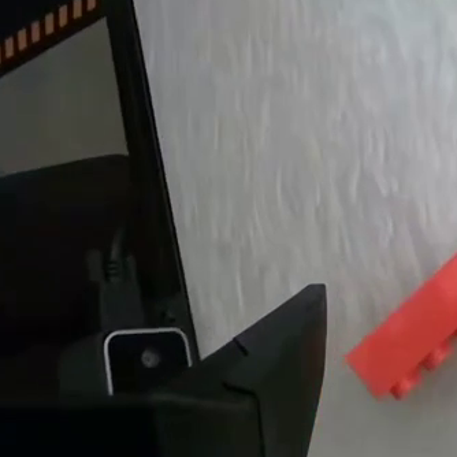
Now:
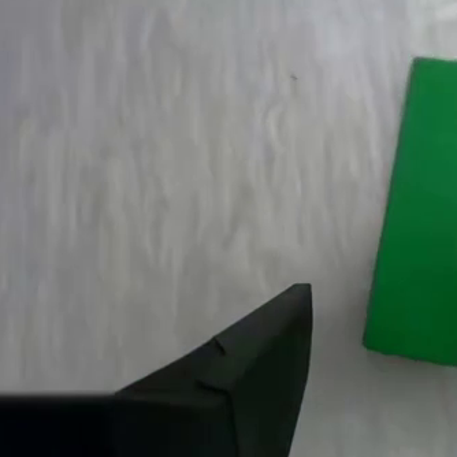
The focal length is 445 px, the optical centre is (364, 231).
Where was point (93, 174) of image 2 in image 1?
[333, 304]
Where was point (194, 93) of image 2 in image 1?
[409, 226]
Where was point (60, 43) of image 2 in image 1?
[286, 197]
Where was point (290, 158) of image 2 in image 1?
out of view
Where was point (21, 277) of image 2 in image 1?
hidden
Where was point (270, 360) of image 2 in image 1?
on the gripper
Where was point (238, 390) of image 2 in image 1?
on the gripper
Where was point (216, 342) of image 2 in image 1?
on the gripper
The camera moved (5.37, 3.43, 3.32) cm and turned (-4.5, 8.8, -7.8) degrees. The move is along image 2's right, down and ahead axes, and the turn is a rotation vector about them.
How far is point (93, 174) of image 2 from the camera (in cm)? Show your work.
Same point in image 1: (333, 304)
Lens distortion: small
Corrected for the turn = (333, 304) rotated by (4.5, -8.8, 7.8) degrees = (256, 260)
Parallax in x = 256 - 93 = 163 px
Pixels from centre = 256 - 364 = -108 px
Depth = (focal length * move right - pixels from centre * move ahead) / parallax = (445 * 5.37 - (-108) * 3.32) / 163 = (2389.65 - (-358.56)) / 163 = 2748.21 / 163 = 16.9 cm
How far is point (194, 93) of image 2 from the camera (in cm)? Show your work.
Same point in image 1: (409, 226)
Lens distortion: small
Corrected for the turn = (409, 226) rotated by (4.5, -8.8, 7.8) degrees = (343, 193)
Parallax in x = 343 - 194 = 149 px
Pixels from centre = 343 - 364 = -21 px
Depth = (focal length * move right - pixels from centre * move ahead) / parallax = (445 * 5.37 - (-21) * 3.32) / 149 = (2389.65 - (-69.72)) / 149 = 2459.37 / 149 = 16.5 cm
